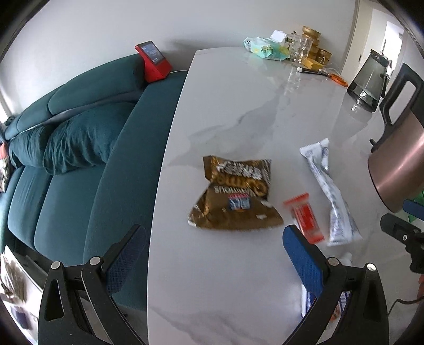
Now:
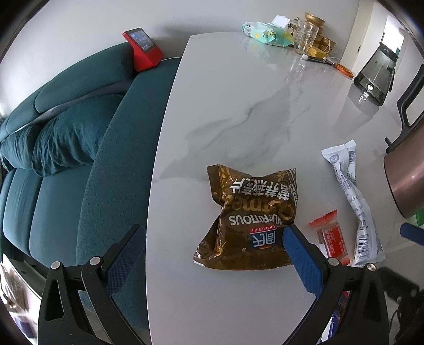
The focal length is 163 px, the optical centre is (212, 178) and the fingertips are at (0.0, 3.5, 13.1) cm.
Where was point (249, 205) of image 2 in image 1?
[230, 181]
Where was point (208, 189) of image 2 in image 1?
[202, 172]
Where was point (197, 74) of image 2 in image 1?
[201, 87]
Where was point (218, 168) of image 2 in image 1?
[211, 157]
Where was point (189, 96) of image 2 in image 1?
[193, 105]
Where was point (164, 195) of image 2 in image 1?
[170, 178]
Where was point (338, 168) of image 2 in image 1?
[310, 161]
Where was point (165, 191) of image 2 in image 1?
[171, 175]
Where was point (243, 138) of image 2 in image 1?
[233, 139]
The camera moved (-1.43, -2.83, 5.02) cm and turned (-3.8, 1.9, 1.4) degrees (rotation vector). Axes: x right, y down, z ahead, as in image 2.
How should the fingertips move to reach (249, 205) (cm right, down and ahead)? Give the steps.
Same point in image 1: (230, 181)
Lens distortion: small
Corrected for the turn = (230, 181) rotated by (3.8, -1.9, -1.4) degrees = (224, 170)
Parallax in y = 170 - 205 = -35 px
Pixels from centre = 170 - 178 = -8 px
Depth = (focal length * move down - pixels from centre * move ahead) / parallax = (163 * (-2.83) - (-8) * 5.02) / (-35) = (-461.29 - (-40.16)) / (-35) = -421.13 / (-35) = 12.0 cm
Right of the camera = (x - centre x) * depth / focal length = (249 - 212) * 12.0 / 163 = 2.7 cm
Down from the camera = (y - centre y) * depth / focal length = (205 - 178) * 12.0 / 163 = 2.0 cm
Offset = (right, down, depth) - fingertips = (2.7, 2.0, 12.0) - (0.0, 3.5, 13.1) = (2.7, -1.5, -1.1) cm
Between the fingers? maybe
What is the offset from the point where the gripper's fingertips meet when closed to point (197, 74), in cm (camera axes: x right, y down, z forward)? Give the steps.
Same point in image 1: (201, 87)
Lens distortion: too large to triangulate
Depth: about 25.3 cm
Right of the camera: about -2.8 cm
Down from the camera: about -19.1 cm
Offset = (right, down, depth) - fingertips = (-2.8, -19.1, 25.3) - (0.0, 3.5, 13.1) = (-2.8, -22.6, 12.2) cm
Between the fingers? no
